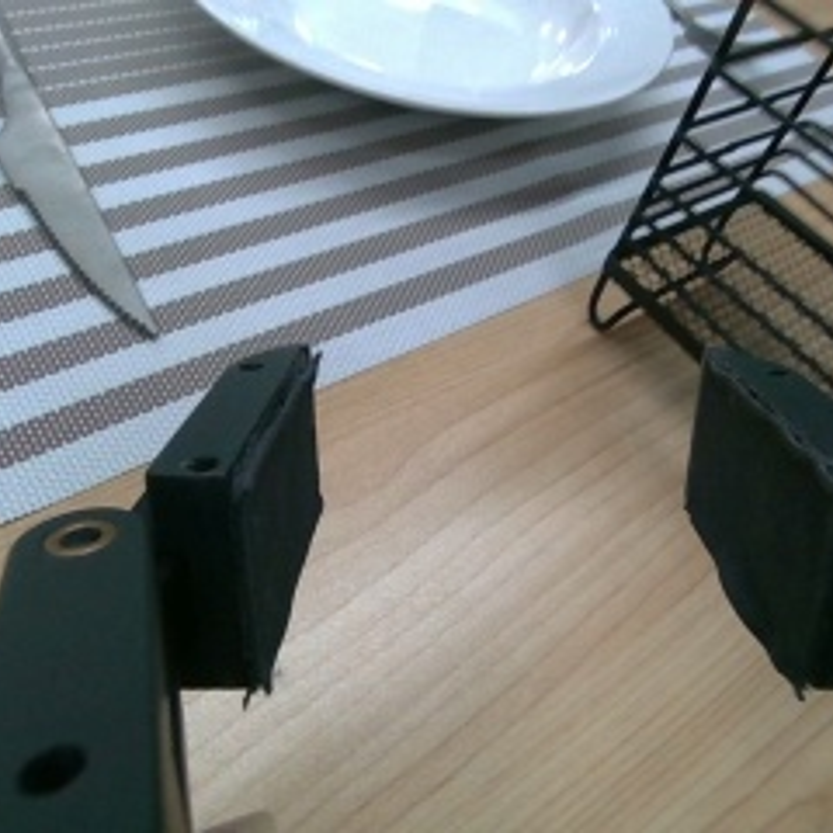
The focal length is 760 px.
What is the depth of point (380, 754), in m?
0.163
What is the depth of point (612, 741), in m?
0.174
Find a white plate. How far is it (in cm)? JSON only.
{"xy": [456, 57], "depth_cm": 32.5}
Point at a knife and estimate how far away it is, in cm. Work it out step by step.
Pixel: (32, 147)
Endpoints: (20, 186), (72, 159)
Apparent size = √((72 - 20)² + (186 - 159)²) = 59 px
Actual size ≈ 1.9 cm
Distance from the camera = focal length × actual size / apparent size = 760 × 1.9 / 59 = 24.5 cm
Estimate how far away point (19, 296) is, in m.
0.212
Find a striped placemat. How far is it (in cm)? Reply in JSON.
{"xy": [338, 220], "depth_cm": 25.8}
